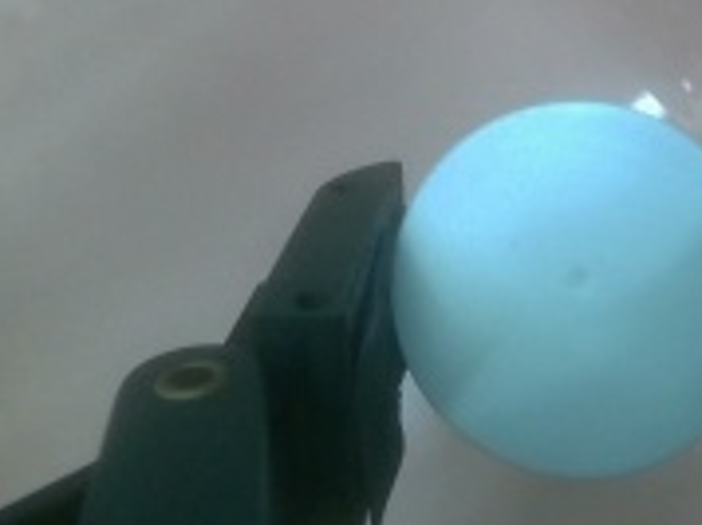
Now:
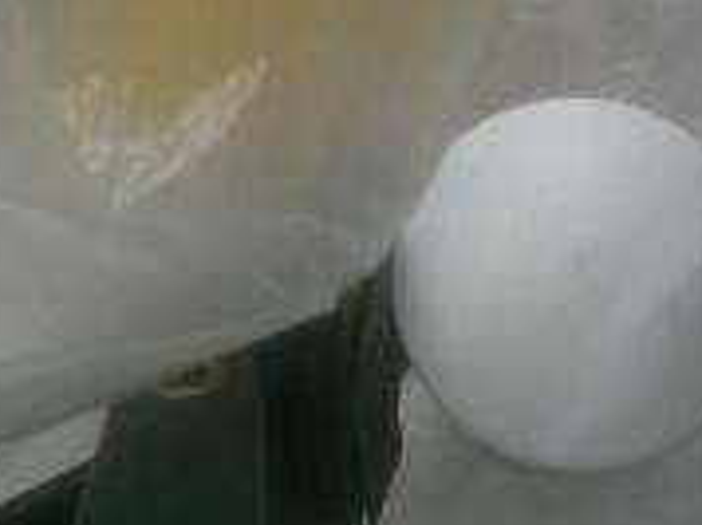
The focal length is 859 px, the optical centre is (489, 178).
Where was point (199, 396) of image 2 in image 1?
on the gripper
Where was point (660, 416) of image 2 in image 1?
moved
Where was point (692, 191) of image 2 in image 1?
moved
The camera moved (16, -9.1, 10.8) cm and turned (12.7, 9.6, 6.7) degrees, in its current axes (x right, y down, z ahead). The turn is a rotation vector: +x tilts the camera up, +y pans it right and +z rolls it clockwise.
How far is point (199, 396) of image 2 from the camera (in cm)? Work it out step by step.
Same point in image 1: it moves with the camera, so can't triangulate
Depth by eye: about 6.5 cm
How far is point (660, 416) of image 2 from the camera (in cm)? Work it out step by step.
Same point in image 1: it moved, so can't triangulate
Depth by eye: about 7.3 cm
